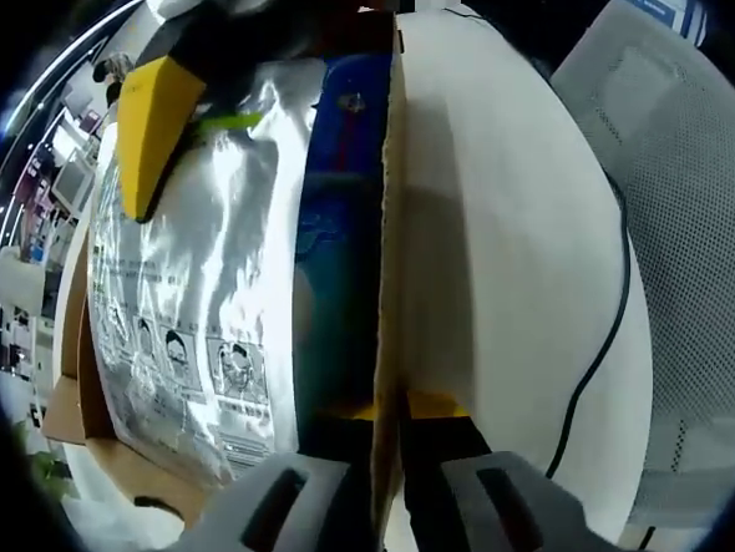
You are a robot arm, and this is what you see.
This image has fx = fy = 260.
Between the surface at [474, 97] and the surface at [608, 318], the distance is 19.8 centimeters.
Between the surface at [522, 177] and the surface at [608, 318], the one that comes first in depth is the surface at [608, 318].
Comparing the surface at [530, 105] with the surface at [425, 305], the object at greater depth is the surface at [530, 105].
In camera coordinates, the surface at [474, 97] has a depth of 17.3 centimeters.
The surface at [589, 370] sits 9.5 centimeters from the camera.
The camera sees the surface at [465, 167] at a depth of 15.0 centimeters.
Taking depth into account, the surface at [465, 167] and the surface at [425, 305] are 9.4 centimeters apart.
